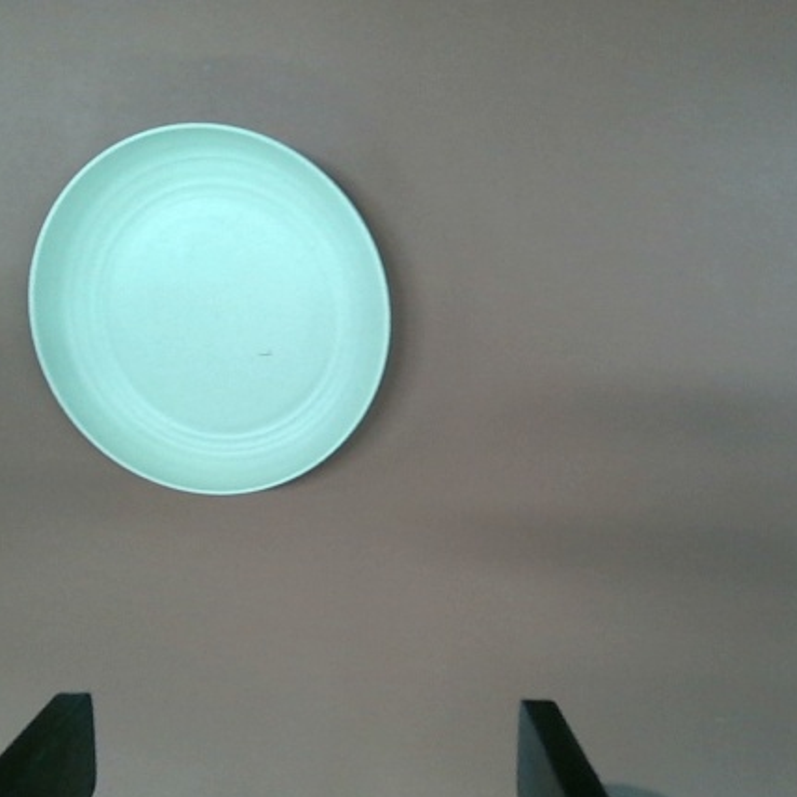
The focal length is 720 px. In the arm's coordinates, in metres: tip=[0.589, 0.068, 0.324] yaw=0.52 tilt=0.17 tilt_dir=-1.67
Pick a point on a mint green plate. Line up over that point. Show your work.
Mint green plate: pixel (209, 293)
Where the gripper would land: (386, 418)
Offset right in the image ≈ -0.113 m
Offset up in the image ≈ 0.081 m
Image right, in the arm's axes = (cos(yaw), sin(yaw)) = (cos(0.52), sin(0.52)) = (0.868, 0.497)
Image up, in the arm's axes = (-sin(yaw), cos(yaw)) = (-0.497, 0.868)
Move = offset right × image right + offset up × image up = -0.113 × (0.868, 0.497) + 0.081 × (-0.497, 0.868) = (-0.138, 0.014) m
New position = tip + move = (0.589, 0.068) + (-0.138, 0.014) = (0.451, 0.082) m
Distance to move = √((-0.138)² + 0.014²) = 0.139 m
Lined up to begin with (within 0.02 m)? 0.139 ≥ 0.02, so no
